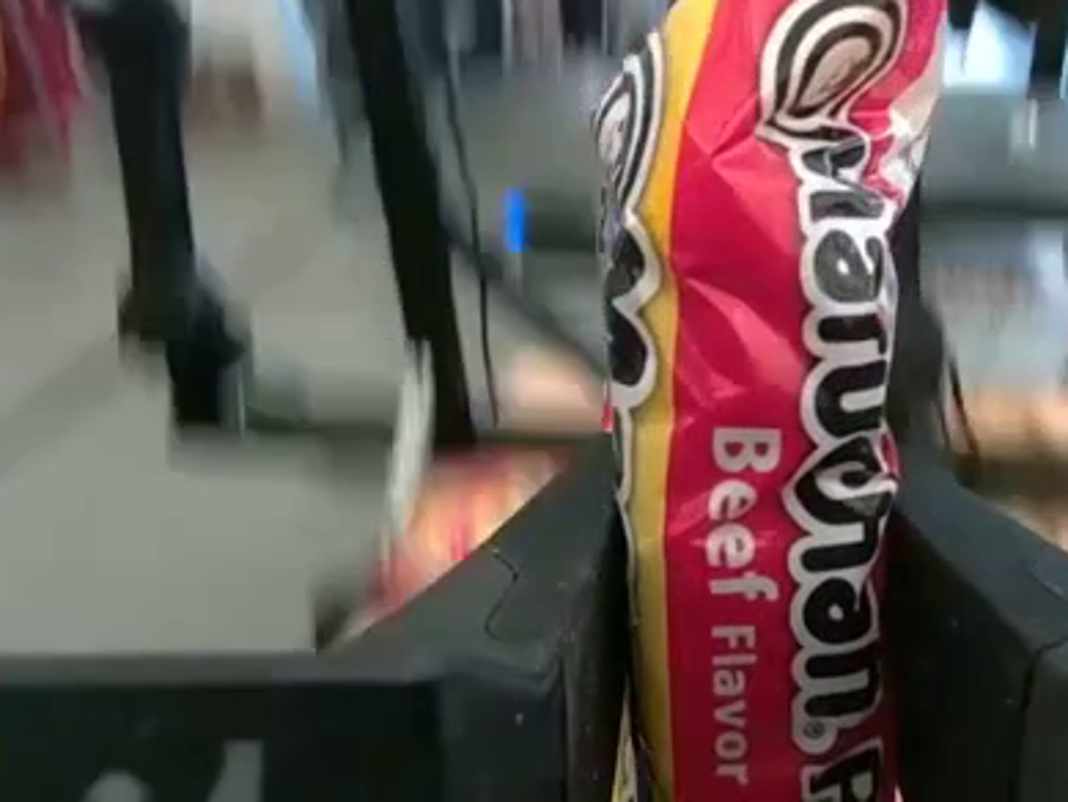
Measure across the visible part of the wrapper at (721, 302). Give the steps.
Real span ≈ 2.7 cm
Edge pixels: (605, 295), (893, 313)
Apparent span = √((893 - 605)² + (313 - 295)²) = 289 px
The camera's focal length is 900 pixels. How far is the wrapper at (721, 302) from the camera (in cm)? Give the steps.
Distance = focal length · real span / apparent span = 900 · 2.7 / 289 = 8.4 cm
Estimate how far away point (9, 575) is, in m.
1.910
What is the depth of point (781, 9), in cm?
8.2
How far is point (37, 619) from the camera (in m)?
1.789
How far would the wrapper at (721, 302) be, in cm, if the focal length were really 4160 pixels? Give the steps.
Distance = focal length · real span / apparent span = 4160 · 2.7 / 289 = 38.9 cm
